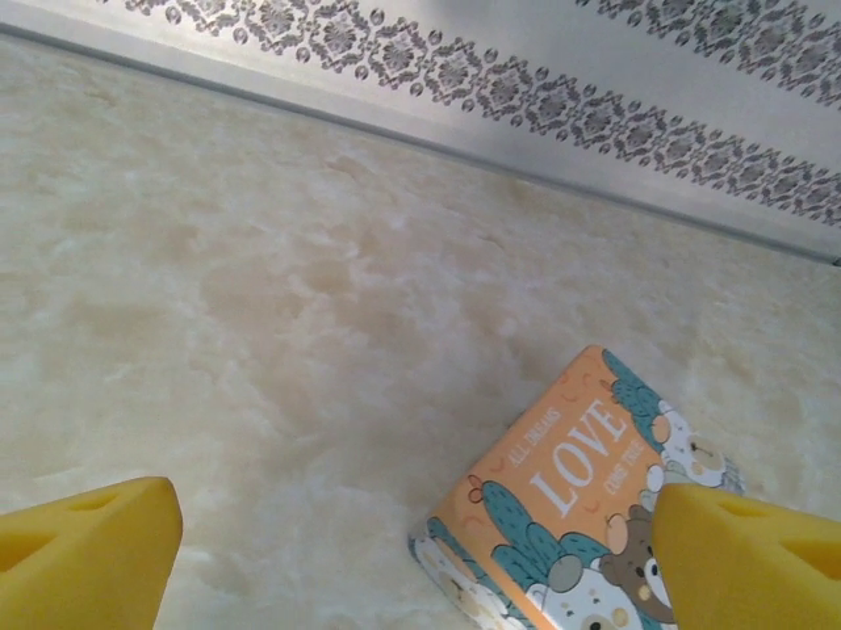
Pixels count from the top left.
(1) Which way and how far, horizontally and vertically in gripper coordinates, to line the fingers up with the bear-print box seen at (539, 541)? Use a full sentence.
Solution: Aligning the claw with the bear-print box seen at (539, 541) in the end effector's frame takes 2.4 inches right and 5.3 inches down.
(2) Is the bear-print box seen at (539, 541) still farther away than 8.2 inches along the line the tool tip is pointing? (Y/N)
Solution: N
